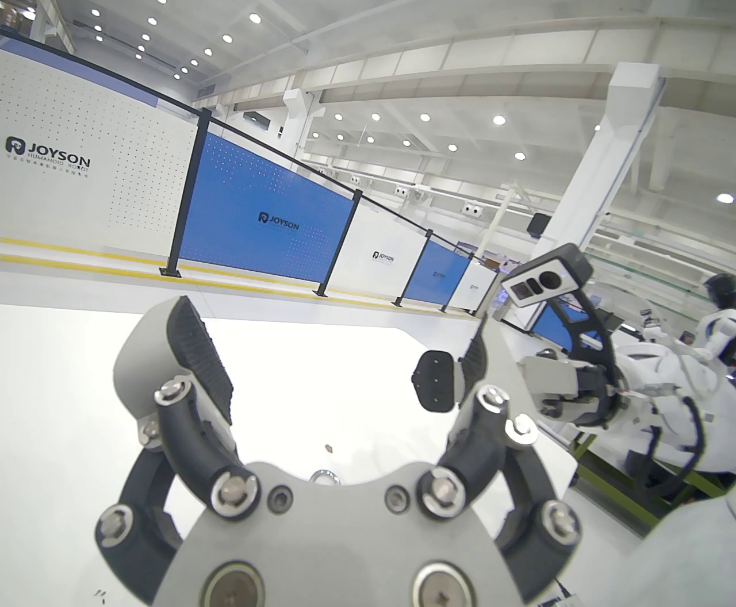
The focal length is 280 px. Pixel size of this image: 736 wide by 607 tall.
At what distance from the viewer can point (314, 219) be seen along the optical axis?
256.5 centimetres

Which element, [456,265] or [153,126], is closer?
[153,126]

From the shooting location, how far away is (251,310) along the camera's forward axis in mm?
2002

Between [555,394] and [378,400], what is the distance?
1.159 ft

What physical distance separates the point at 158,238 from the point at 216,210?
17.66 inches

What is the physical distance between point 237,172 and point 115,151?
2.411 feet

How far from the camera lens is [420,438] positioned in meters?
0.47

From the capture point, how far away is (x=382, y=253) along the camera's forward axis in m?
3.34

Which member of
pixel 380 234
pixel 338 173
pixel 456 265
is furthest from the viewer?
pixel 338 173

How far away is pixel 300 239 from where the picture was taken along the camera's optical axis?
2.57m

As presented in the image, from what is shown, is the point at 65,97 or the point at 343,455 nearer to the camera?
the point at 343,455

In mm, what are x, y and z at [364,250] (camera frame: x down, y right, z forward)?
(-635, 189, 3151)

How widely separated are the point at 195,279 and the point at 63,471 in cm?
208.3

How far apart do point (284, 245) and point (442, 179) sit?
19.184ft

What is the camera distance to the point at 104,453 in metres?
0.25

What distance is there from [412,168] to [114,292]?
23.382 feet

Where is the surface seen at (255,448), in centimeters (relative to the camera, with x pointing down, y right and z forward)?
(17.0, -11.2, 32.5)

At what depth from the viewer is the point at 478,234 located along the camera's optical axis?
6331 mm

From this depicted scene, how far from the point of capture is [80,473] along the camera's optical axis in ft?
0.73

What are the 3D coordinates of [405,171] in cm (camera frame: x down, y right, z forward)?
(-351.8, 149.1, 706.2)

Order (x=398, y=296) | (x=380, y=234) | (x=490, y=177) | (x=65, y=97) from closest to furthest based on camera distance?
(x=65, y=97) → (x=380, y=234) → (x=398, y=296) → (x=490, y=177)

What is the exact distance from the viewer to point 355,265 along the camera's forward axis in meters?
3.16

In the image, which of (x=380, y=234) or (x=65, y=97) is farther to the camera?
(x=380, y=234)
